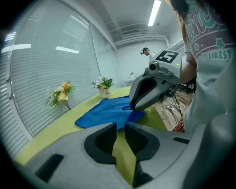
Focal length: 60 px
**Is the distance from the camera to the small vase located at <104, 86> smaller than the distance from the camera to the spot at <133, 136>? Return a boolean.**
False

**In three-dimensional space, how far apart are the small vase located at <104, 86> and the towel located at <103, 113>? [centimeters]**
26.7 centimeters

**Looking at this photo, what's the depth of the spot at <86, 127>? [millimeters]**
168 millimeters

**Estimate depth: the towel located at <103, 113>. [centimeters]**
24.9 centimeters

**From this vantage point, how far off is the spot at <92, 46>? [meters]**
0.735 meters

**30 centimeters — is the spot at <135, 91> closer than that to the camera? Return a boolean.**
True

